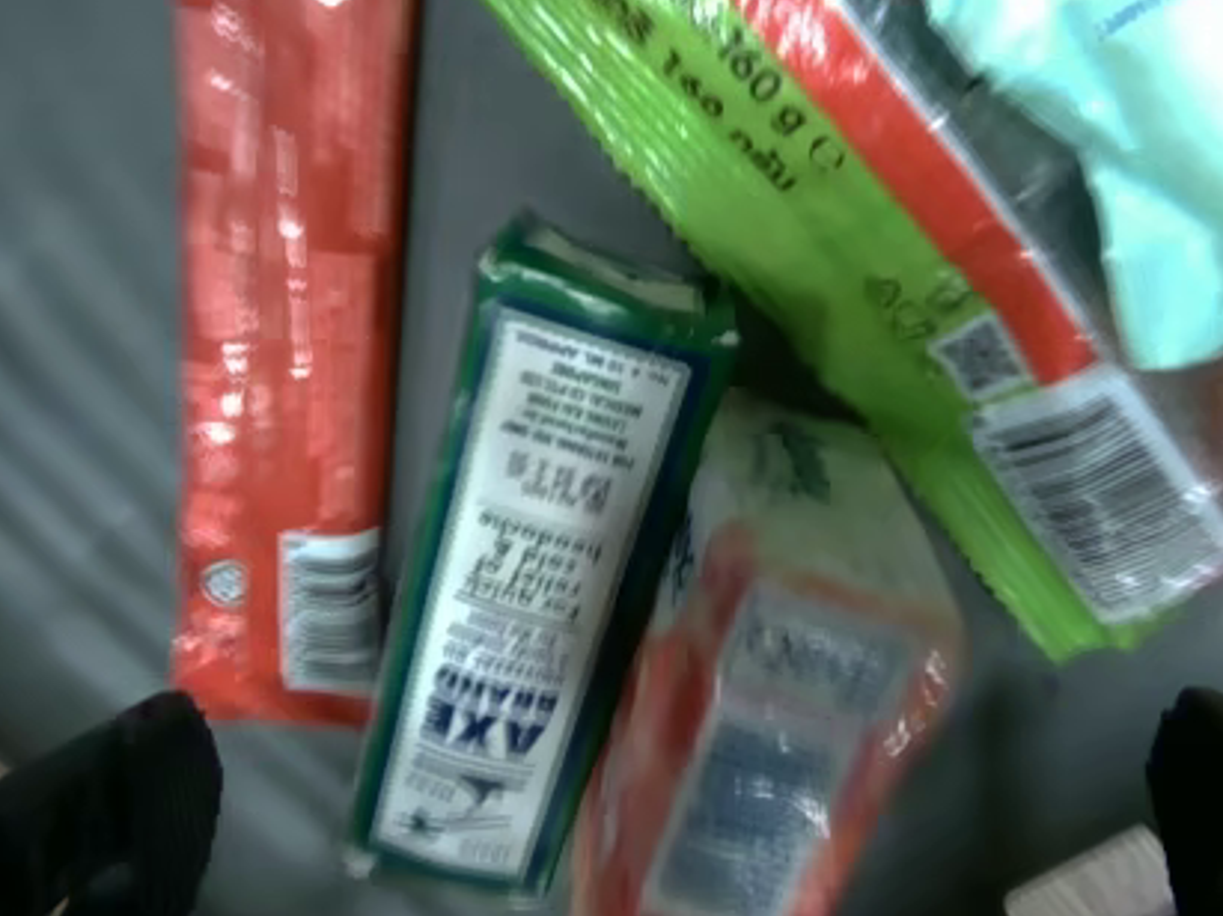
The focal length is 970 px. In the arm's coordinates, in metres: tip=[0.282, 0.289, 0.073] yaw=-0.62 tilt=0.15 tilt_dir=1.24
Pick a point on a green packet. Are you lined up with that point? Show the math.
Green packet: pixel (599, 349)
Going straight down, the gripper lands at: (682, 721)
Error right in the image ≈ -0.011 m
Error up in the image ≈ 0.033 m
Image right, in the arm's axes = (cos(yaw), sin(yaw)) = (cos(-0.62), sin(-0.62)) = (0.814, -0.581)
Image up, in the arm's axes = (-sin(yaw), cos(yaw)) = (0.581, 0.814)
Move = error right × image right + error up × image up = -0.011 × (0.814, -0.581) + 0.033 × (0.581, 0.814) = (0.010, 0.033) m
New position = tip + move = (0.282, 0.289) + (0.010, 0.033) = (0.292, 0.322) m
Distance to move = √(0.010² + 0.033²) = 0.034 m
Lined up (within 0.02 m)? 0.034 ≥ 0.02, so no
